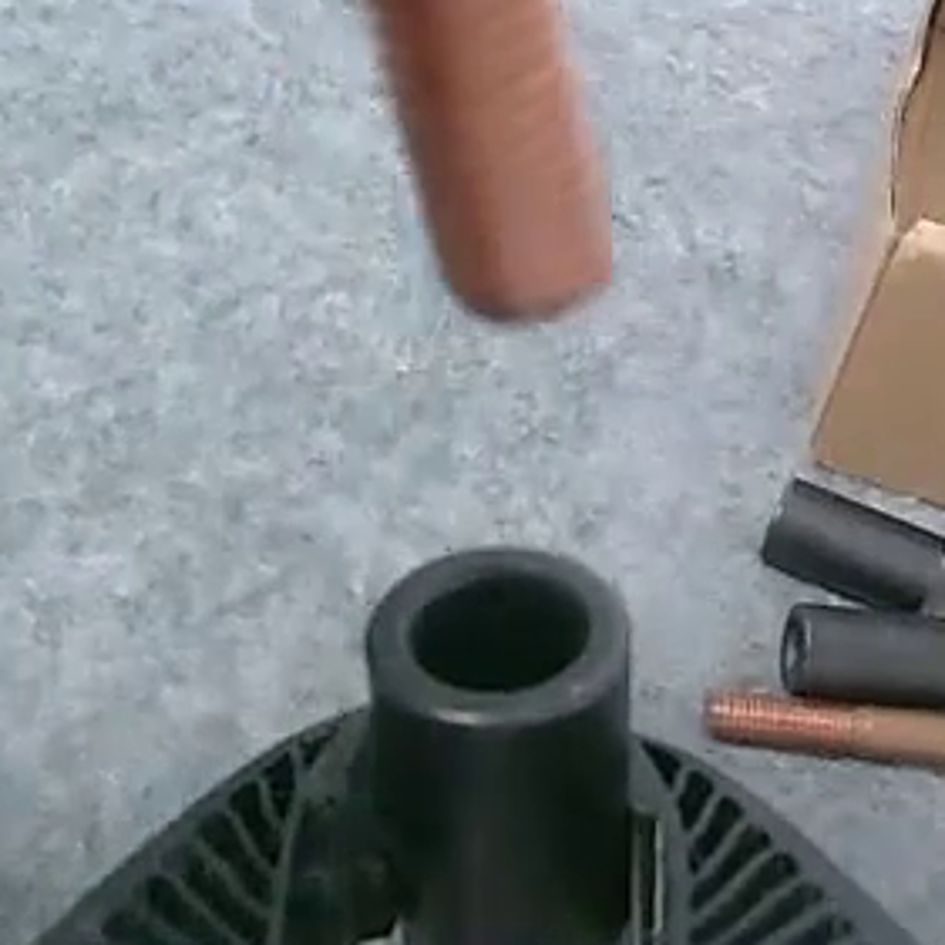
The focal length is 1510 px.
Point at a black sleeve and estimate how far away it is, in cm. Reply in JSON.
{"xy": [499, 778], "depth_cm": 11.0}
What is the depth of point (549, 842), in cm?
11.5
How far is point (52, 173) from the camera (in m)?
0.351
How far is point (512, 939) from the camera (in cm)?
12.1
